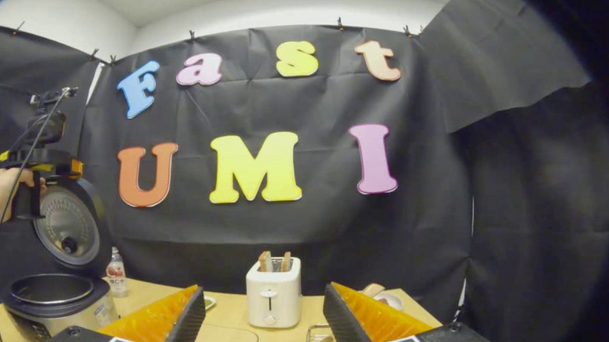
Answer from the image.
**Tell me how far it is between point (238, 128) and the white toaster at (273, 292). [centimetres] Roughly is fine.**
Roughly 70 cm in a straight line.

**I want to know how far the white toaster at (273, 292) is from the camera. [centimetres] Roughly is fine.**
Somewhere near 45 cm.

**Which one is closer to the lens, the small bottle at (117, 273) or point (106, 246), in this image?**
Point (106, 246) is closest.

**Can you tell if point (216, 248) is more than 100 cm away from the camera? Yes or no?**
No

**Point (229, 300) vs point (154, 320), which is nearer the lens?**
Point (154, 320) is in front.

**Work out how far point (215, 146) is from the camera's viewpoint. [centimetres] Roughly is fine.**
I'd say 89 cm.

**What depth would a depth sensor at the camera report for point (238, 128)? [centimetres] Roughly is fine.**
Point (238, 128) sits about 91 cm away.

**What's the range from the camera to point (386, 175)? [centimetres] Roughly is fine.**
Its depth is about 85 cm.

